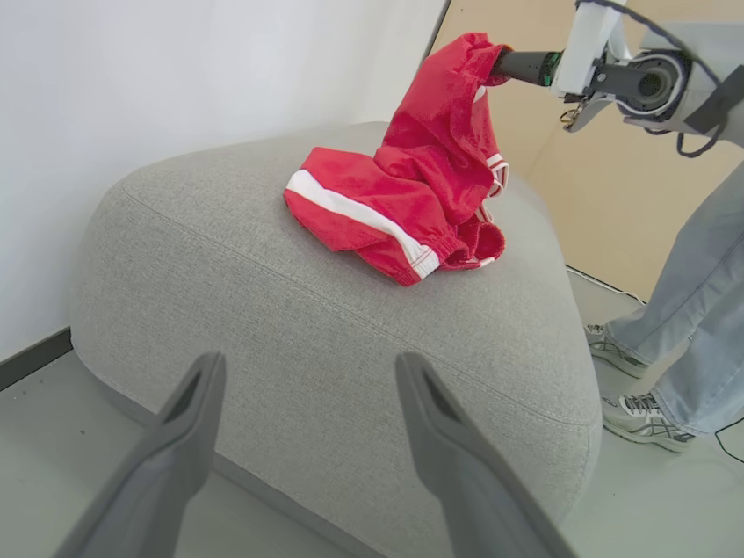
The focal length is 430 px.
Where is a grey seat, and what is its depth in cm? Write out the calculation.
Position in the image: (204, 275)
Edges: (125, 177), (594, 462)
Apparent span = √((594 − 125)² + (462 − 177)²) = 549 px
True span ≈ 49.2 cm
Distance from the camera = focal length × true span / apparent span = 430 × 49.2 / 549 = 38.5 cm
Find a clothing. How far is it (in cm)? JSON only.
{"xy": [392, 205], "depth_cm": 36.9}
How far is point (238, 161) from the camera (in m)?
0.482
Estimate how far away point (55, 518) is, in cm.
43.3
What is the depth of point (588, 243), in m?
1.649
